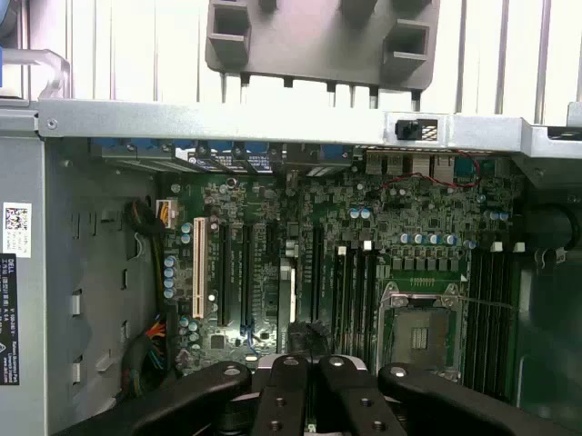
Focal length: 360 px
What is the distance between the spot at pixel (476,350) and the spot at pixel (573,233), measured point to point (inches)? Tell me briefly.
Somewhere around 5.1 in.

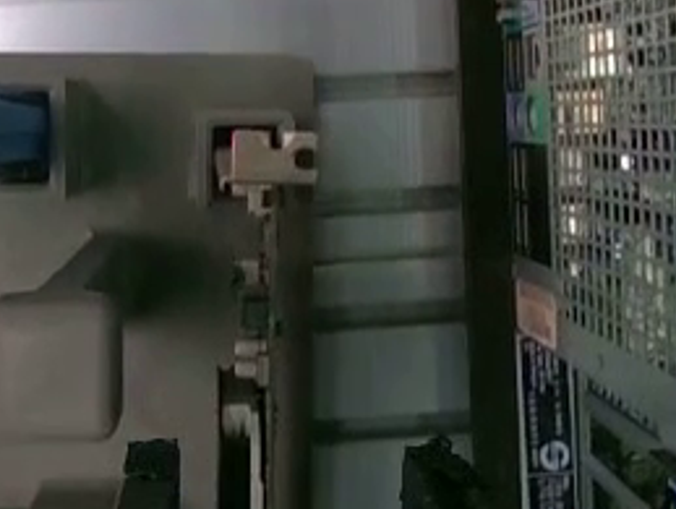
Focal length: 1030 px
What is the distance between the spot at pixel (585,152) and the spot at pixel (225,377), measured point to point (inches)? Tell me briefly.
Somewhere around 4.7 in.

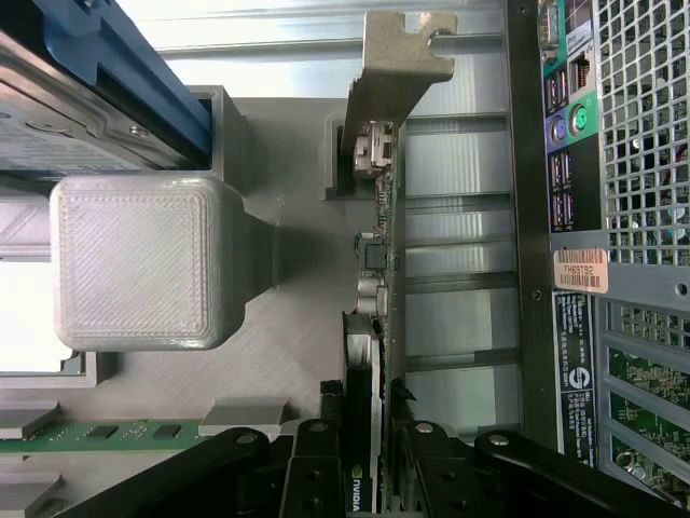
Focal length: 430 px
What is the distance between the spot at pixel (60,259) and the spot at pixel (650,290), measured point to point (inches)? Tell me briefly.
Somewhere around 6.4 in.

